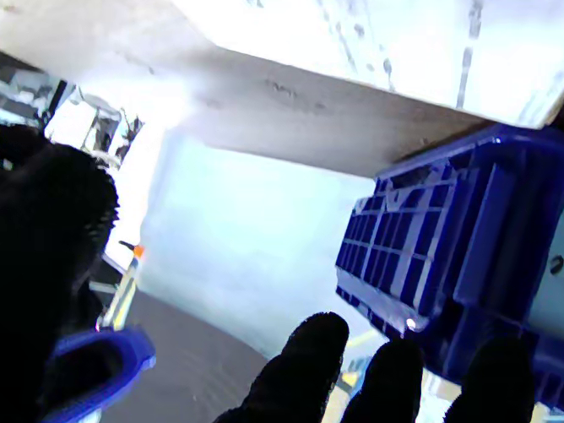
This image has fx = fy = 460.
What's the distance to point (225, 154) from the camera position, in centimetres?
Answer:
96.2 cm
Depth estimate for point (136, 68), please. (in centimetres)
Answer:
52.5 cm
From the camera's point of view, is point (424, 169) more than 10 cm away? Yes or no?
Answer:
yes
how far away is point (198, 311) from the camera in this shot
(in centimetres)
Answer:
90.9 cm
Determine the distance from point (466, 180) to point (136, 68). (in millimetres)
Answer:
404 mm
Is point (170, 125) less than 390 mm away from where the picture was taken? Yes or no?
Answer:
no
